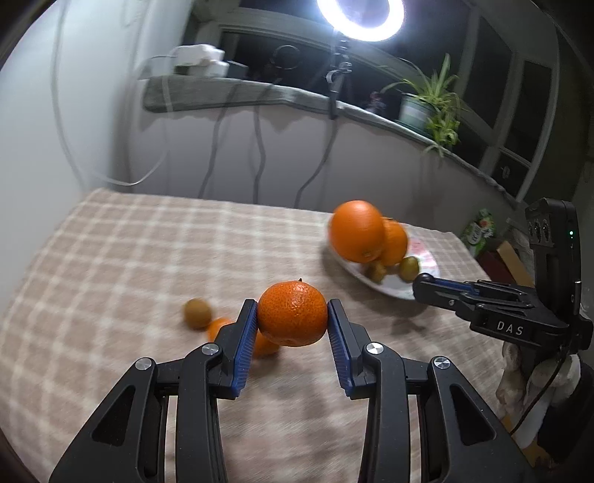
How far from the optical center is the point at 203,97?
0.369 m

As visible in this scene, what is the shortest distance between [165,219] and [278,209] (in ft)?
0.582

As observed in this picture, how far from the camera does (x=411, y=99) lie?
0.509 m

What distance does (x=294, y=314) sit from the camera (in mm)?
105

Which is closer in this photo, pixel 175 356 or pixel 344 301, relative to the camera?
pixel 175 356

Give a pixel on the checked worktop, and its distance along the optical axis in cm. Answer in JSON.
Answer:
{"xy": [111, 261], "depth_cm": 19.6}

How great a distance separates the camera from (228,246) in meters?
0.268

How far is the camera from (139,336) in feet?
0.488

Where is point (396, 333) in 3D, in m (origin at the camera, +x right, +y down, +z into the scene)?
(0.114, 0.094, 0.220)

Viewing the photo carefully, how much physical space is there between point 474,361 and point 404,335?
0.124 meters

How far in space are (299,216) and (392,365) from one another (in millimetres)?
312

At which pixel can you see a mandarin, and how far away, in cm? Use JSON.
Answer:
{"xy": [292, 314], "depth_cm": 10.5}

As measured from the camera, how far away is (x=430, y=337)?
22.1 centimetres

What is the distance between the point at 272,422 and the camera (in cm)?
12.8

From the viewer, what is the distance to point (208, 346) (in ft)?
0.256

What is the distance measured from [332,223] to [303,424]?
0.197 metres

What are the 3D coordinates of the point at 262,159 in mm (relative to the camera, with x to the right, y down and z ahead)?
(-70, -201, 493)

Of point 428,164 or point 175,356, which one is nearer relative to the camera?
point 175,356

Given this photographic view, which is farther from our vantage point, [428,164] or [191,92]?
[428,164]
